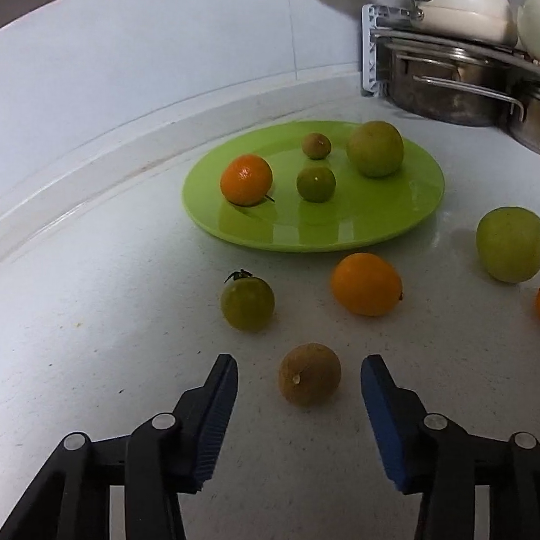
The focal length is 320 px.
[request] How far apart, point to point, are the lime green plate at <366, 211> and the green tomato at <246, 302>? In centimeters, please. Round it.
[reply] About 12 centimeters, straight-line.
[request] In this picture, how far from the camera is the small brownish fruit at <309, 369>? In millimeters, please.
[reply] About 125 millimeters.
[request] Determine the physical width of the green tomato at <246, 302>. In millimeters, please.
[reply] 27 millimeters
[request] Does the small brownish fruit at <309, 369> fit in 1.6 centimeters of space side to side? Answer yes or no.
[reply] No.
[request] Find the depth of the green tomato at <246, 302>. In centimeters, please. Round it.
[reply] I'd say 15 centimeters.
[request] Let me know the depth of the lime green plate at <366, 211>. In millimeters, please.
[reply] About 219 millimeters.
